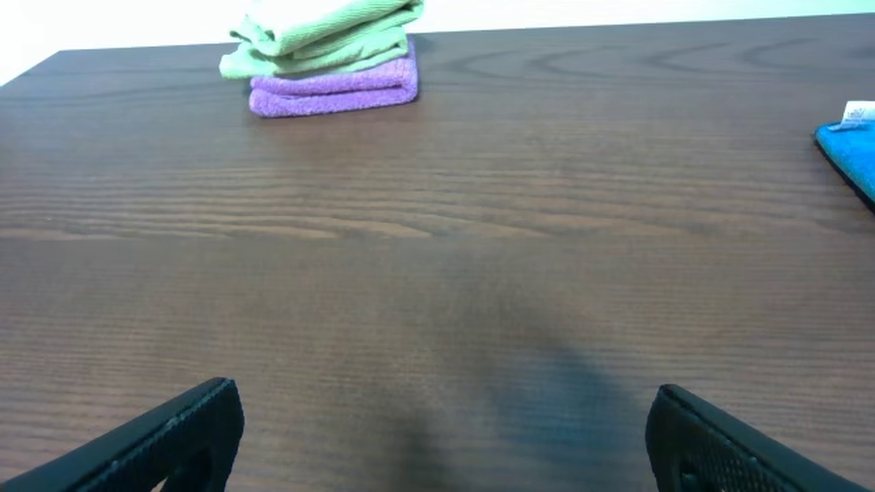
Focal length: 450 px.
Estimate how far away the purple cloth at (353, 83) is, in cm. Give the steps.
Real size ≈ 15.3 cm
Edges: (252, 109), (415, 68)
Apparent size = √((415 − 252)² + (109 − 68)²) = 168 px
Distance from the camera = focal length × real size / apparent size = 450 × 15.3 / 168 = 41.0 cm
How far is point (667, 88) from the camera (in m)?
0.403
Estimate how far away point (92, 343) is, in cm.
24.5
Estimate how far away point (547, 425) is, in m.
0.197
